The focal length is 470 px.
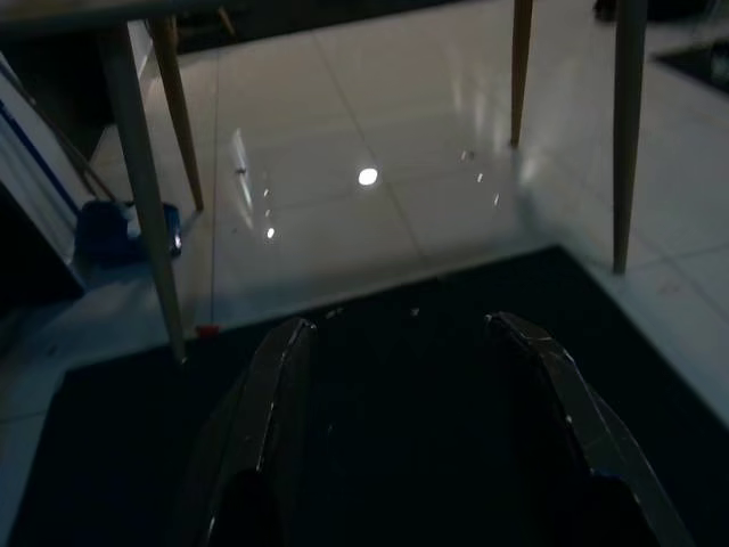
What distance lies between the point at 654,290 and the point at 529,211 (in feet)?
1.291

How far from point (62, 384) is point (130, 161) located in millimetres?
596

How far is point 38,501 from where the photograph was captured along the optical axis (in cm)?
88.4

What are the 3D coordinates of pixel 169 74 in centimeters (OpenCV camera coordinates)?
(-50.1, -49.8, 116.0)

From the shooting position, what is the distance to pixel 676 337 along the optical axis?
0.997 meters

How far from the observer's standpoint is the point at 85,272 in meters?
1.310

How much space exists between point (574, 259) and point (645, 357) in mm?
310

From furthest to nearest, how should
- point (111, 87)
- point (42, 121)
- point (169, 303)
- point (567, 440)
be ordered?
point (42, 121)
point (169, 303)
point (111, 87)
point (567, 440)

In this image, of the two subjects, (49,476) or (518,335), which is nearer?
(518,335)

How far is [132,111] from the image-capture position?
2.541 ft

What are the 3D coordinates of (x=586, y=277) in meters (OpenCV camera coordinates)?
(0.537, 0.011, 1.143)

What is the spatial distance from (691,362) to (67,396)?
135.3cm

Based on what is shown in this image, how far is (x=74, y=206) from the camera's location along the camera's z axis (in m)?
1.340

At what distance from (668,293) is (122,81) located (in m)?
1.205

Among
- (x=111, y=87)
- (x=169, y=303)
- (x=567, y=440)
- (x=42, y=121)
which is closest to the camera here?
(x=567, y=440)

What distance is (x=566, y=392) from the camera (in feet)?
0.253

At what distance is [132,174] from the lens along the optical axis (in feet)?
2.696

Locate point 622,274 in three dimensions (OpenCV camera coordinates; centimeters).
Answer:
(62.6, 0.3, 114.0)

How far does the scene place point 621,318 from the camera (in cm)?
104.7

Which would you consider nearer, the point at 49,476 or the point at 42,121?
the point at 49,476

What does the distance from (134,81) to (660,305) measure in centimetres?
116.4

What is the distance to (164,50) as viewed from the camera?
3.644 feet

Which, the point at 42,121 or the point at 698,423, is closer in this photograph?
the point at 698,423
